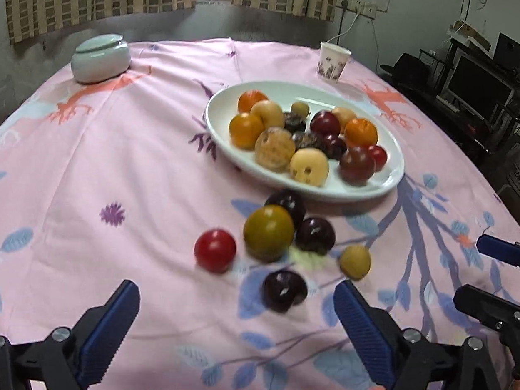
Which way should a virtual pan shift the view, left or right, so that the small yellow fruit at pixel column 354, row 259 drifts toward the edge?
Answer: left
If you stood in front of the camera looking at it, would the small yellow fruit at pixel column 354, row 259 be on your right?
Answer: no
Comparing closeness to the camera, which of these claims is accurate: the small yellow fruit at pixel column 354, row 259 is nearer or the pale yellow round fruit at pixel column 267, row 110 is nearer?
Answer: the small yellow fruit is nearer
